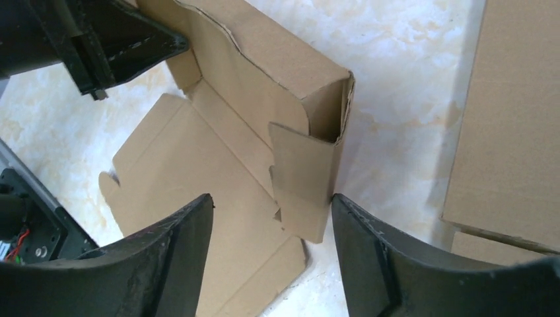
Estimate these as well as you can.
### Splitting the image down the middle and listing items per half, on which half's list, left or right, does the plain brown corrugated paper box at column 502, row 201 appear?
right

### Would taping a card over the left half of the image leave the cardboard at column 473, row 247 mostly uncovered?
yes

